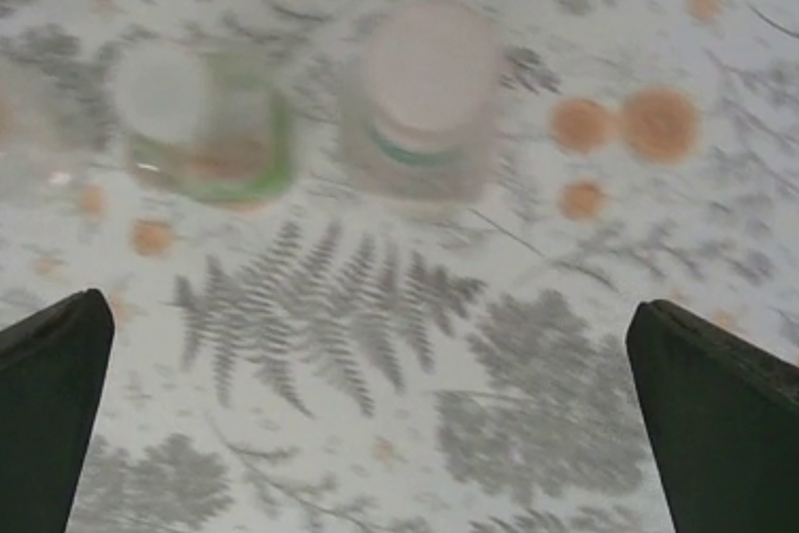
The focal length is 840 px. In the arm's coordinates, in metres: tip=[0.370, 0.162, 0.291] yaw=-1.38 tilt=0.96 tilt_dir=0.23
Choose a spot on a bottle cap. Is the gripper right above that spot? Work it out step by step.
Bottle cap: pixel (162, 86)
Going straight down, the gripper lands at: (401, 290)
Error right in the image ~ -0.076 m
Error up in the image ~ 0.070 m
Image right, in the arm's axes = (cos(yaw), sin(yaw)) = (cos(-1.38), sin(-1.38)) = (0.190, -0.982)
Image up, in the arm's axes = (-sin(yaw), cos(yaw)) = (0.982, 0.190)
Move = error right * image right + error up * image up = -0.076 * (0.190, -0.982) + 0.070 * (0.982, 0.190) = (0.054, 0.088) m
Target = tip + move = (0.370, 0.162) + (0.054, 0.088) = (0.424, 0.250) m
Distance to move = sqrt(0.054**2 + 0.088**2) = 0.103 m
Lined up (within 0.02 m)? 0.103 >= 0.02, so no
